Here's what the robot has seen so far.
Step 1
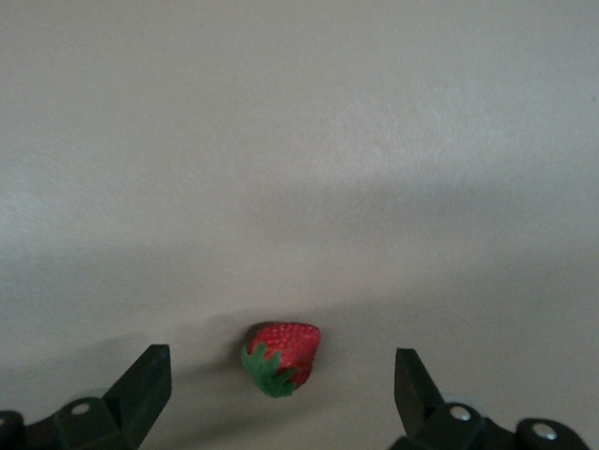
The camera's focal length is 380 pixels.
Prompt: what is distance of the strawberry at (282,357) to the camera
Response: 16.9 centimetres

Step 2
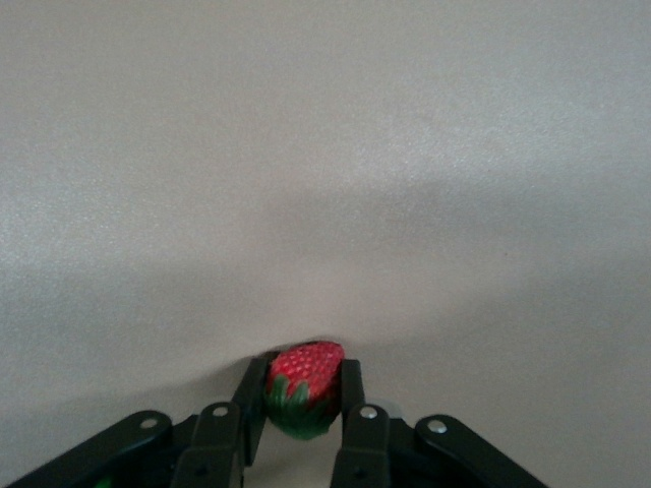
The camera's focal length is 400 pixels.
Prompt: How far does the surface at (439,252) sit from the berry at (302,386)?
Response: 7.8 centimetres

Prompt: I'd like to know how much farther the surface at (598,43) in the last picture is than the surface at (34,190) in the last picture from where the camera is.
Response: 2.8 centimetres

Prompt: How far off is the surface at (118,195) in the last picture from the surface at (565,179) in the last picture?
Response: 18.6 centimetres

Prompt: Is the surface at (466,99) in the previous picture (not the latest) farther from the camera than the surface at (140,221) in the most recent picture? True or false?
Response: true

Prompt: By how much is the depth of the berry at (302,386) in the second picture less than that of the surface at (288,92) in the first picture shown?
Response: 4.8 centimetres

